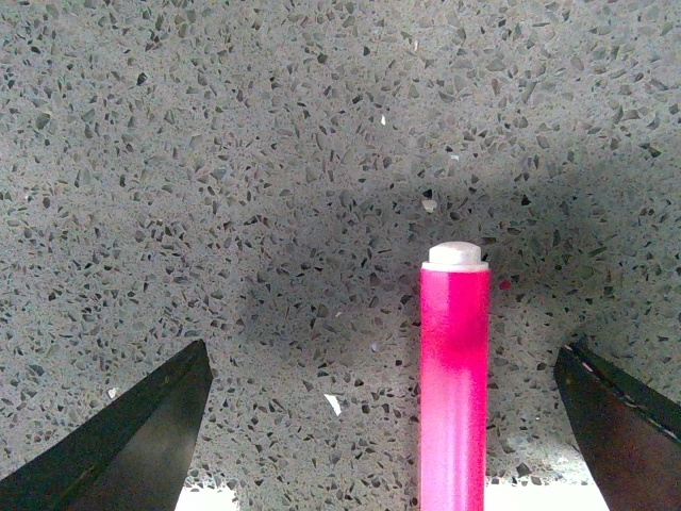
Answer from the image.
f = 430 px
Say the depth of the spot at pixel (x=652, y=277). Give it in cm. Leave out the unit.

9.5

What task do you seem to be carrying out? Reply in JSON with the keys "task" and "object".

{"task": "positioning the gripper around an object, possibly to grasp it or having just released it", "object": "pink stick-like object with a whitish tip"}

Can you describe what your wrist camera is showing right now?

I'm looking down at a grey speckled surface with small light and dark chips in it. A bright pink, stick-like object with a whitish tip comes up from the bottom edge of the view. Two dark gripper fingers are visible at the lower left and lower right, on either side of it.

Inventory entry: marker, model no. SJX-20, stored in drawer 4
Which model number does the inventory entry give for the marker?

SJX-20

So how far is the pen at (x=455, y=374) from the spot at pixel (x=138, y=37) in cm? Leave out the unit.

11.4

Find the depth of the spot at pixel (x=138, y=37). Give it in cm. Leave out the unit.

10.8

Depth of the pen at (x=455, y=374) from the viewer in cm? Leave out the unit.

9.2

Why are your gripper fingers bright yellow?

They aren't yellow; they're dark.

